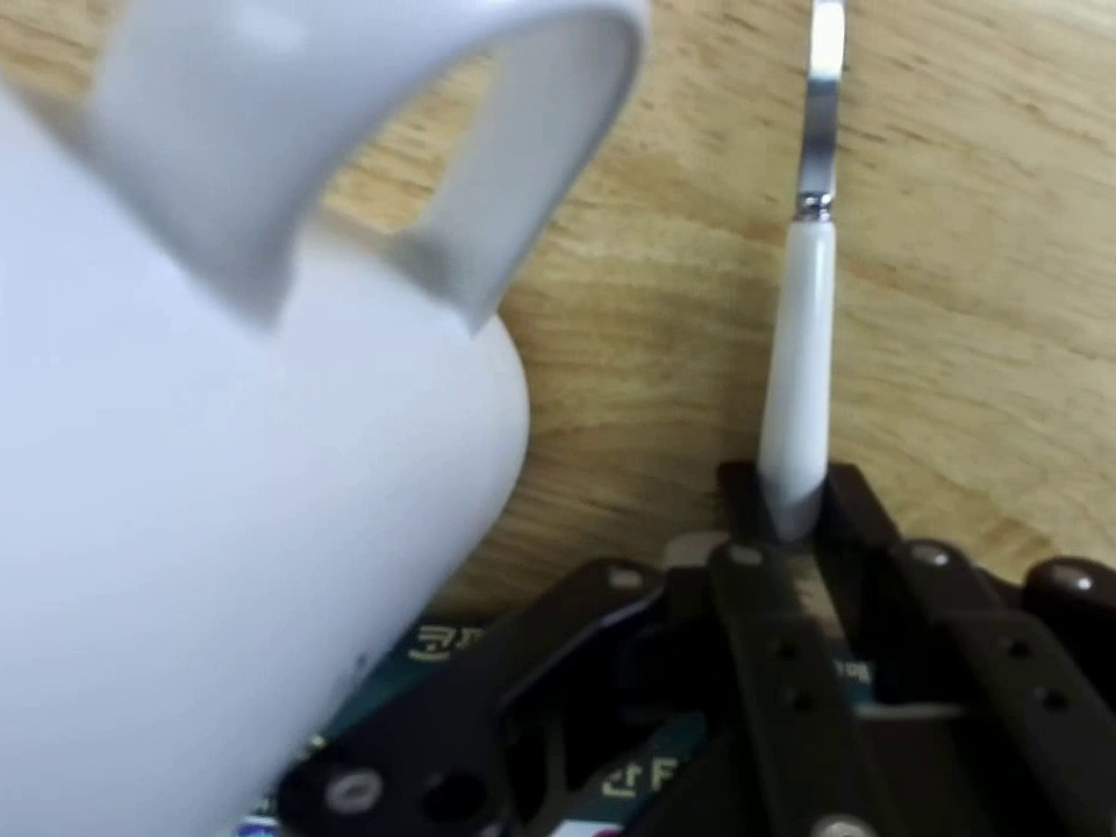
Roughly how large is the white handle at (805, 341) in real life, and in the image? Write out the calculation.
True size ~ 5.9 cm
Opposite edges: (783, 541), (819, 221)
Size in pixels = sqrt((819 - 783)**2 + (541 - 221)**2) = 322 px
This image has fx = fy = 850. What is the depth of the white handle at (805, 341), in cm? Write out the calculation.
Distance = focal length * true size / size in pixels = 850 * 5.9 / 322 = 15.6 cm
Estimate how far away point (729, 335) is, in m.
0.164
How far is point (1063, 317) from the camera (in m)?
0.161
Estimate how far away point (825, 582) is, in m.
0.164
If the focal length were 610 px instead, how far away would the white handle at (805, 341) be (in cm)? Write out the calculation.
Distance = focal length * true size / size in pixels = 610 * 5.9 / 322 = 11.2 cm
